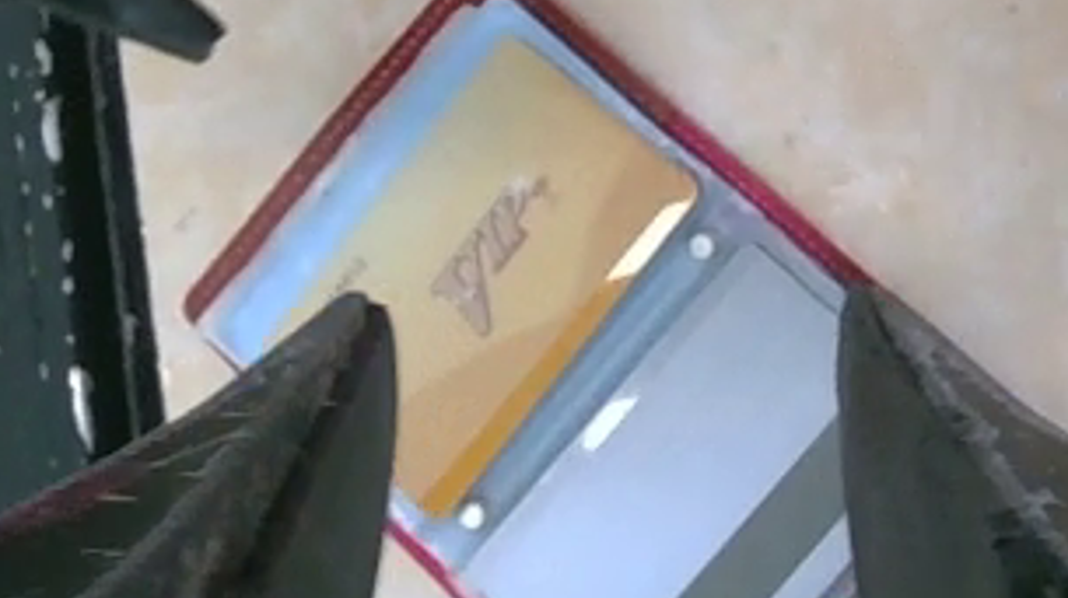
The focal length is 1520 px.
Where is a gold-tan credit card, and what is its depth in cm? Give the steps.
Location: (526, 215)
Edges: (376, 199), (572, 353)
Span in the image = sqrt((572 - 376)^2 + (353 - 199)^2) = 249 px
Actual span: about 5.2 cm
Distance from the camera = focal length * actual span / span in the image = 1520 * 5.2 / 249 = 31.7 cm
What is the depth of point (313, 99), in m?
0.332
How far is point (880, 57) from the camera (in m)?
0.301
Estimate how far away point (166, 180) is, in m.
0.339
